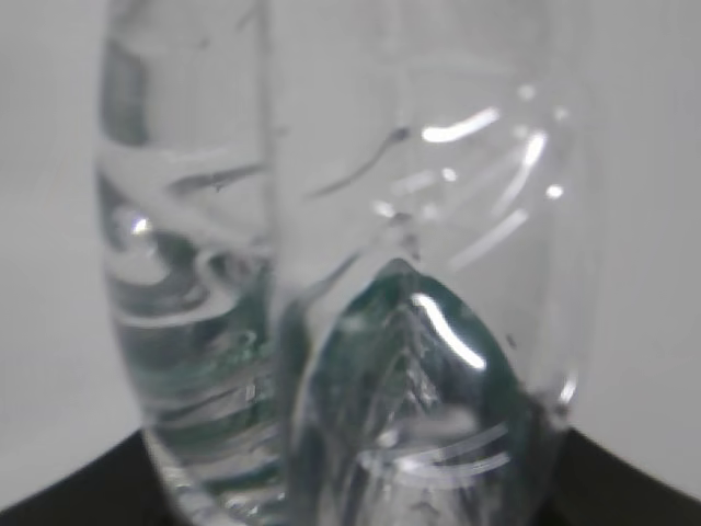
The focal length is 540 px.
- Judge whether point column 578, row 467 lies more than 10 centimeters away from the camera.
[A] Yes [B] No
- B
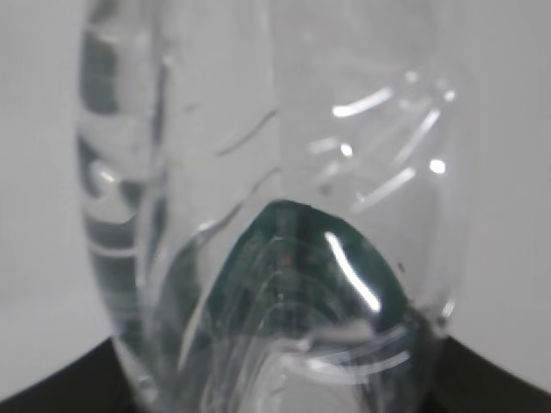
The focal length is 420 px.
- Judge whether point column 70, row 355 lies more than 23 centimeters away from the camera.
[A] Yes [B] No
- A
